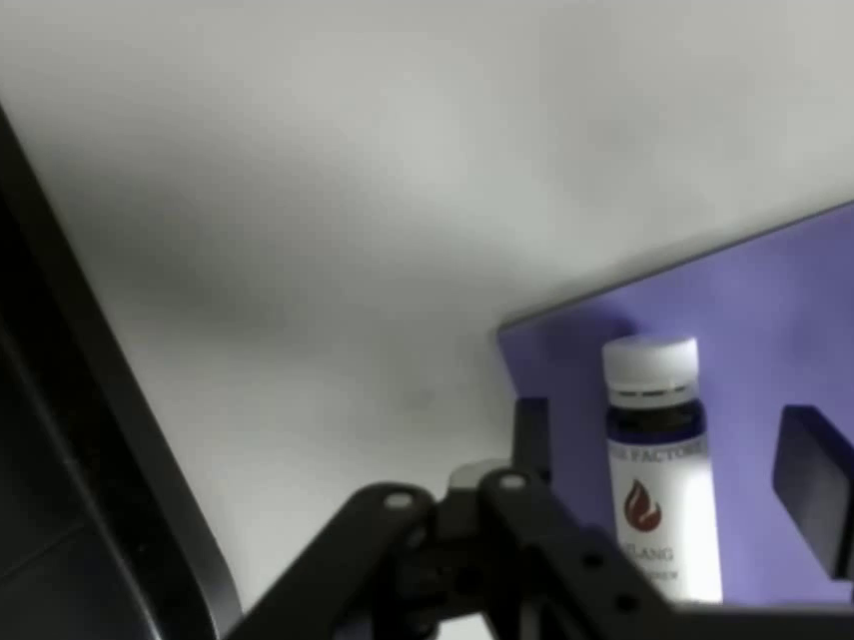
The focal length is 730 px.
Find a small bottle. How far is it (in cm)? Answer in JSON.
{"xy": [665, 514], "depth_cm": 15.9}
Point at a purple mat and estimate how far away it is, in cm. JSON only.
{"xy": [852, 320], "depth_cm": 17.8}
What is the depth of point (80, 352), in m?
0.17
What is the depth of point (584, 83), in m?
0.17
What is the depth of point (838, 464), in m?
0.14
